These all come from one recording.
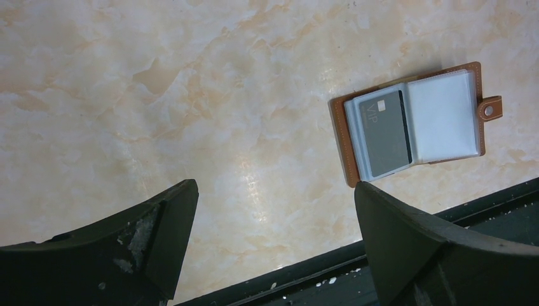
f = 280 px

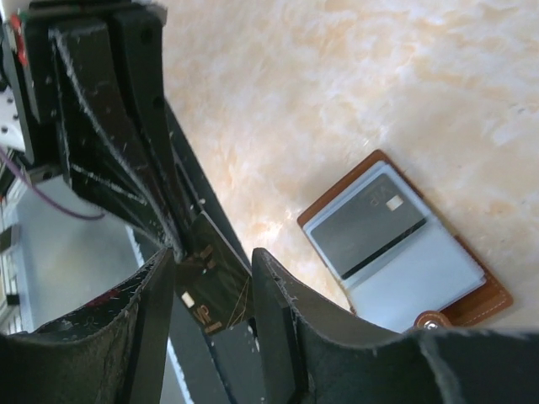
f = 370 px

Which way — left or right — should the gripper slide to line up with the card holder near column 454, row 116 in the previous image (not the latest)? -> right
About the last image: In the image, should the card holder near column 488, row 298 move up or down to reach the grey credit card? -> up
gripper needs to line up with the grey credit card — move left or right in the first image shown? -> right
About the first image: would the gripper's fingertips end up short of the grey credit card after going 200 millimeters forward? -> no
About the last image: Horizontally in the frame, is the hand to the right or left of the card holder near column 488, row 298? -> left
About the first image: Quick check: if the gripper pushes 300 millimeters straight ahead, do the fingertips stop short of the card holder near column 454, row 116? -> no
